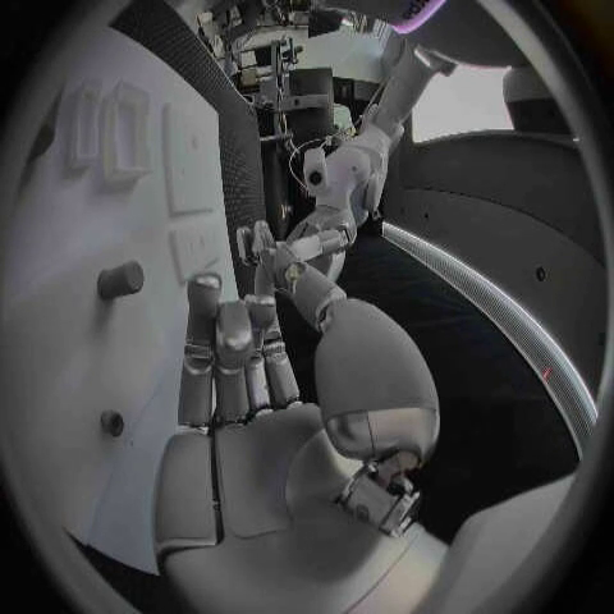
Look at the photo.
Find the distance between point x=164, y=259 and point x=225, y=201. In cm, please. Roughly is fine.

21 centimeters

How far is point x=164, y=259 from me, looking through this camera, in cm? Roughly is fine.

15 centimeters

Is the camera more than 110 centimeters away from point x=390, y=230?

yes

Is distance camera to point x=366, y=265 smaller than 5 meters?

yes

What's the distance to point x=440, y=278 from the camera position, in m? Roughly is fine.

1.52 meters

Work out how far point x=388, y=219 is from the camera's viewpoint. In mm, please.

2528 millimeters

